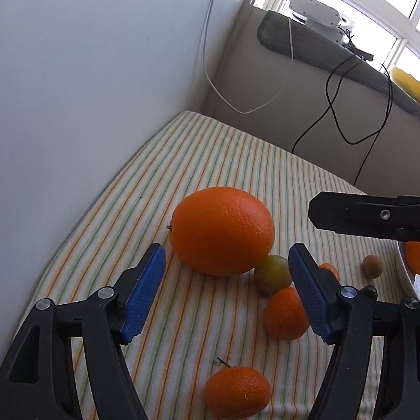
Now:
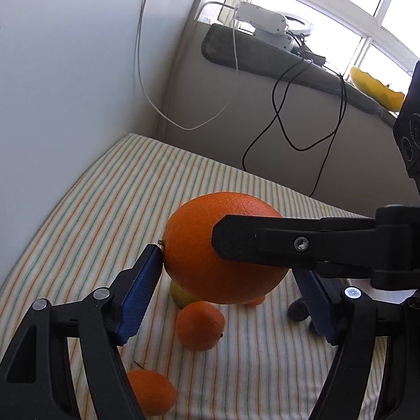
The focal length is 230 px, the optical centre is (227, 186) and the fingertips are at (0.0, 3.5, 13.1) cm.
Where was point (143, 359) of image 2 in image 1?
[227, 354]
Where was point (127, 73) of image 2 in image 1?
[191, 51]
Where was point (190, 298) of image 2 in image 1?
[280, 284]
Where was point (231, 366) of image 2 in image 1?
[311, 353]
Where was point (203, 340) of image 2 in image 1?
[294, 328]
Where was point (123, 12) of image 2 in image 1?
out of view
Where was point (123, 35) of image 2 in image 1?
[193, 12]
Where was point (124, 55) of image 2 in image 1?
[191, 32]
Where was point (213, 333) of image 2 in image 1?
[301, 321]
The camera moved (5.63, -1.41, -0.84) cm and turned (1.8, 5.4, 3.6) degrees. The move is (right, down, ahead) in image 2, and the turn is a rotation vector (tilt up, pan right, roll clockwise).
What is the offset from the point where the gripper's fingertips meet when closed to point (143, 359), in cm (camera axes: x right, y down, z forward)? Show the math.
Same point in image 1: (227, 354)
Lens distortion: too large to triangulate
Depth by eye ≈ 12.4 cm
Right of the camera ≈ -6.1 cm
Down from the camera ≈ 12.7 cm
From the fingertips = (right, down, depth) - fingertips = (-6.1, 12.7, 12.4) - (0.0, 3.5, 13.1) = (-6.1, 9.2, -0.7) cm
Between the fingers? no
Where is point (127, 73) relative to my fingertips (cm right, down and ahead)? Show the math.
Same point in image 1: (191, 51)
Lens distortion: too large to triangulate
Depth by eye ≈ 25.5 cm
Right of the camera ≈ -13.1 cm
Down from the camera ≈ -14.8 cm
From the fingertips = (right, down, depth) - fingertips = (-13.1, -14.8, 25.5) - (0.0, 3.5, 13.1) = (-13.1, -18.3, 12.4) cm
Between the fingers? no
